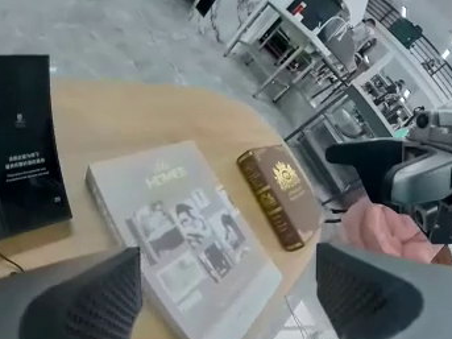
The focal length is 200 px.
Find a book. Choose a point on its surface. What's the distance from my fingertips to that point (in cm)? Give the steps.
Where the fingertips would meet: at (243, 239), depth ≈ 11.0 cm
Book: at (281, 189), depth ≈ 39.2 cm
Forward = object depth − fingertip depth = 39.2 − 11.0 = 28.2 cm
Right of the fingertips ≈ 9.7 cm
Down from the fingertips ≈ 3.0 cm
Straight-line distance = √(forward² + right² + down²) = √(28.2² + 9.7² + 3.0²) = 30.0 cm
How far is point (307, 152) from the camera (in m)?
1.851
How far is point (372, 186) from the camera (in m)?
0.214
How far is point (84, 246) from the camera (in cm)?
18.2
